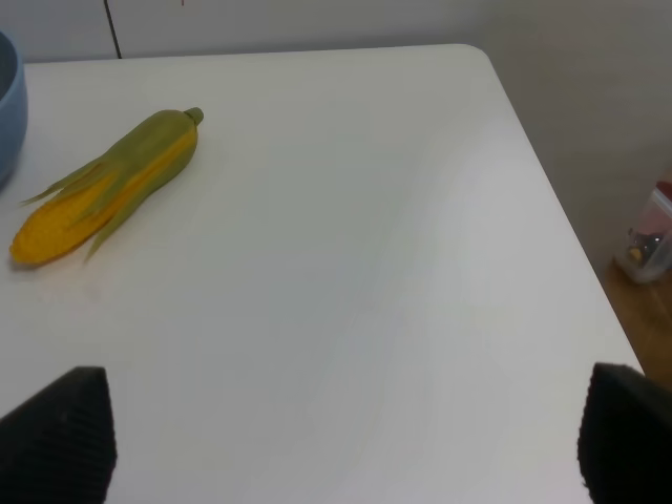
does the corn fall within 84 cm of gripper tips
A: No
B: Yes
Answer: B
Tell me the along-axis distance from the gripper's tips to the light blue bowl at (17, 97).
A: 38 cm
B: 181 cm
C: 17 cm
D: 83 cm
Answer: A
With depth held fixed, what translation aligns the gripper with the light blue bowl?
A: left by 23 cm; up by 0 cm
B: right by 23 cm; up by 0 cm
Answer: A
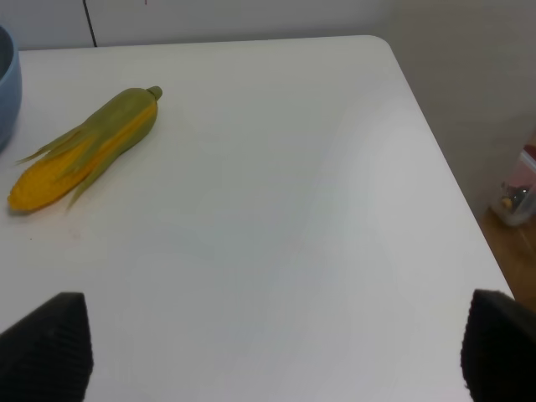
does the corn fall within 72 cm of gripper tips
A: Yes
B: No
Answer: A
